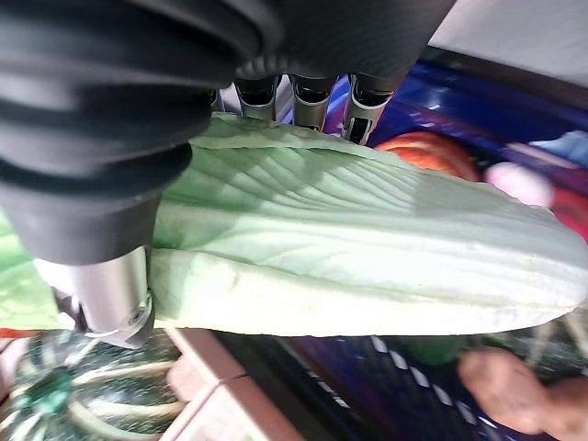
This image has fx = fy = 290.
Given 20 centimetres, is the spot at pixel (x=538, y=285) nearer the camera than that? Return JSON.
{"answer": true}
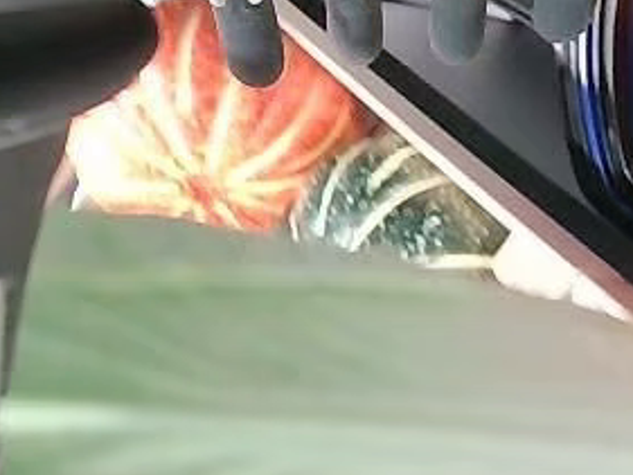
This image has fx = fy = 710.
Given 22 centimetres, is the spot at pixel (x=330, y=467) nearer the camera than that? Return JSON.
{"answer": true}
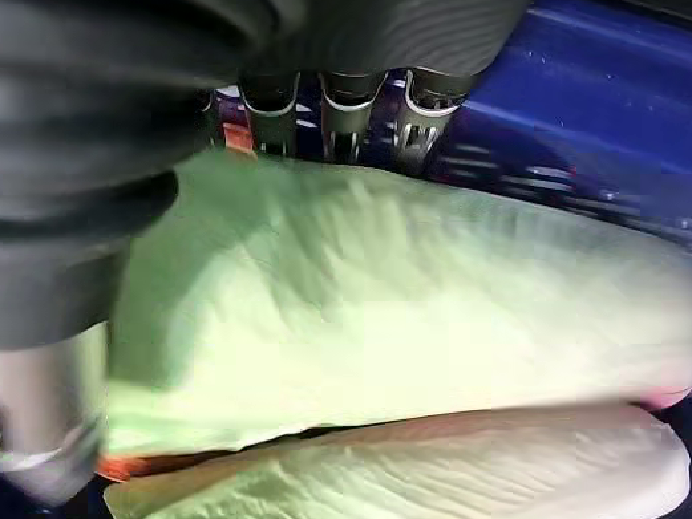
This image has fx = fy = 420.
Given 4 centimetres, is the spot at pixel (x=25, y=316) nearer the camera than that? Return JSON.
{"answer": false}
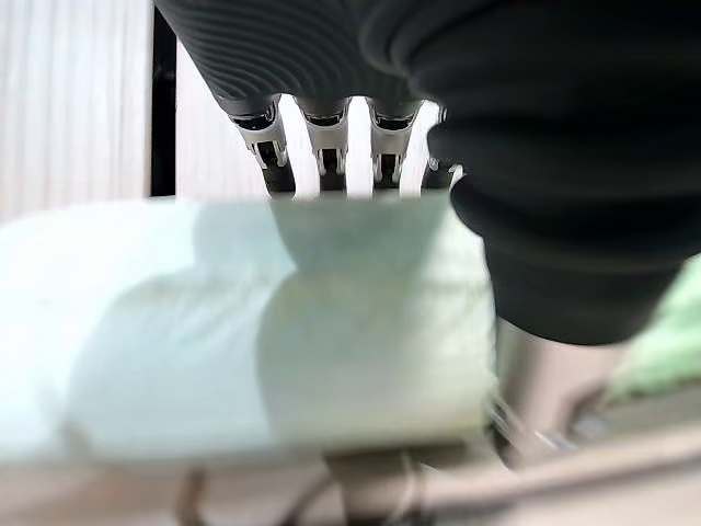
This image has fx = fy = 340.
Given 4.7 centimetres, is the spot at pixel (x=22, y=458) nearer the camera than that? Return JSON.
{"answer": false}
